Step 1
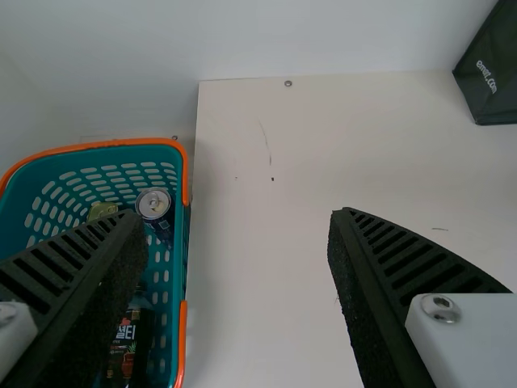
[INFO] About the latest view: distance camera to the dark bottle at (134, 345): 46.6 centimeters
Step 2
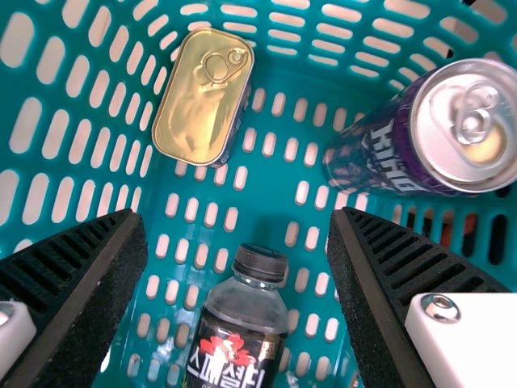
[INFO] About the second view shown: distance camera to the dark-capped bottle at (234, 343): 20.9 centimeters
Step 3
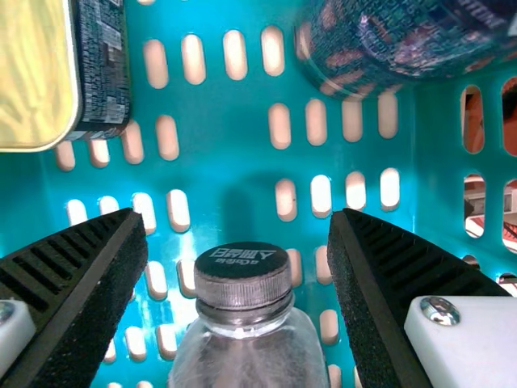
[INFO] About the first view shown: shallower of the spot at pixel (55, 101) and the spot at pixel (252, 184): the spot at pixel (252, 184)
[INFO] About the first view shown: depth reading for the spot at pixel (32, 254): 8.6 centimeters
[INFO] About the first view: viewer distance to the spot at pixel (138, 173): 55.3 centimeters
